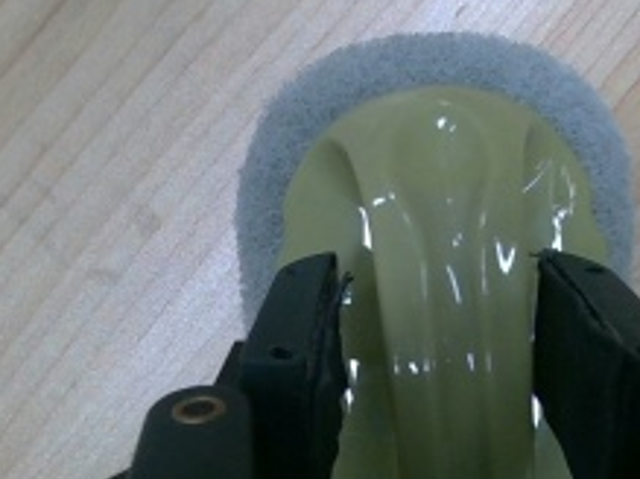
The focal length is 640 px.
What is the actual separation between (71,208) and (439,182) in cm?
10.2

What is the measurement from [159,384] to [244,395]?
88 mm

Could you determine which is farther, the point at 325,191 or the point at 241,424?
the point at 325,191

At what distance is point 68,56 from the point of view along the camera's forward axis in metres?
0.16

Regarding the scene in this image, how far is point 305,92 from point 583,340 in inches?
3.50

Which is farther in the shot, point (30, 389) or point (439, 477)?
point (30, 389)

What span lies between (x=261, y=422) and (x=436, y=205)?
3.8 centimetres

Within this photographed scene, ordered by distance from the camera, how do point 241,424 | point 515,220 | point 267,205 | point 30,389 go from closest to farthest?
1. point 241,424
2. point 515,220
3. point 267,205
4. point 30,389

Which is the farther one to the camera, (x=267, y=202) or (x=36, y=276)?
(x=36, y=276)

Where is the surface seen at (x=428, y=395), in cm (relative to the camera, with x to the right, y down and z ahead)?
(1.5, 2.2, 8.6)

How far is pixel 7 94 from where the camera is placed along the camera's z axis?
16.0 cm

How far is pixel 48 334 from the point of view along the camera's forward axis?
15.8 cm

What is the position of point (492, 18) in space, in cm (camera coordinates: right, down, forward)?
(4.0, -5.1, 14.5)

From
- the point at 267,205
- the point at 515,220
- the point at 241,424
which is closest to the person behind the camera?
the point at 241,424

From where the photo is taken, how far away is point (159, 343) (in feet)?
0.51

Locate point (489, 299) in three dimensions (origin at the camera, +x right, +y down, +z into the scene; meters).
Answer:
(0.024, 0.008, 0.087)

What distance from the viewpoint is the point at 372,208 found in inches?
3.56

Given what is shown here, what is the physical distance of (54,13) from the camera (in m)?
0.16

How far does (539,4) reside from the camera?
144 millimetres

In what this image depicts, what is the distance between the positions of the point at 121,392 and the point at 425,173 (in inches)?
3.99

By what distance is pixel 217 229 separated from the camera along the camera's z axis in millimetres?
153

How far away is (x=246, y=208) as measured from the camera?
14.8cm
